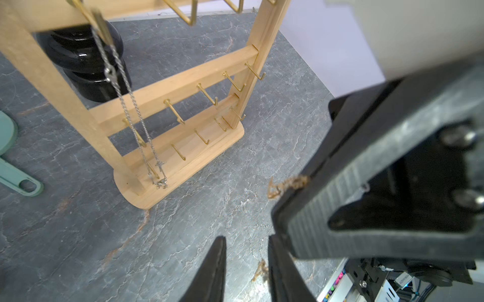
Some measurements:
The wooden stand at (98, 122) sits 141 mm from the gripper's fingertips.
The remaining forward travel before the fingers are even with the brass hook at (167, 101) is 112 mm.
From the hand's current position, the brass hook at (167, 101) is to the left.
